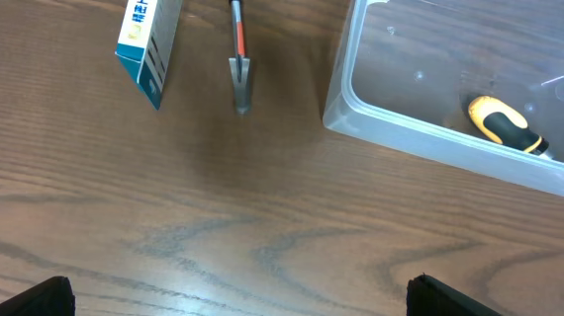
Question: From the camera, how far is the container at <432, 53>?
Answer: 0.327 metres

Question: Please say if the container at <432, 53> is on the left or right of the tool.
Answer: right

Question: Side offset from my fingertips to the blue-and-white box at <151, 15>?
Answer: left: 0.072 metres

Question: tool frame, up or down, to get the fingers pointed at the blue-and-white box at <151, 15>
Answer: up

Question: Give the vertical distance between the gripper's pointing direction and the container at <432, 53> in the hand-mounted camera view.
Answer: up: 0.043 metres

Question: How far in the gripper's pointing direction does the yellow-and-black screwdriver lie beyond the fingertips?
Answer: 0.218 metres

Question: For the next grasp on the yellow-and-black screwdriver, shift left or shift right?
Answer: right

